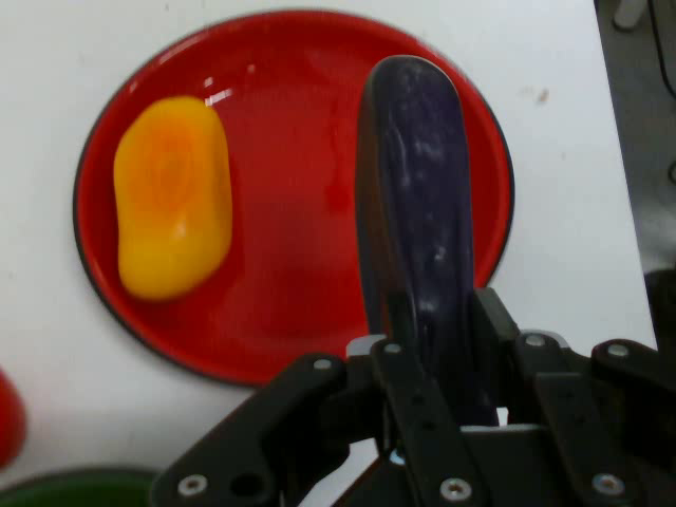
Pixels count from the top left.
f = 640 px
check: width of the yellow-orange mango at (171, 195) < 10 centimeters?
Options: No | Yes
Yes
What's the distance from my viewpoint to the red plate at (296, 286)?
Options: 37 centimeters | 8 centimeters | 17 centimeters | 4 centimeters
37 centimeters
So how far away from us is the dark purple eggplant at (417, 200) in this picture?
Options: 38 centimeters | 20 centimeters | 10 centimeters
20 centimeters
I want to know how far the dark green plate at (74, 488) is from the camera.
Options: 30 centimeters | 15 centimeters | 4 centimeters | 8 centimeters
30 centimeters
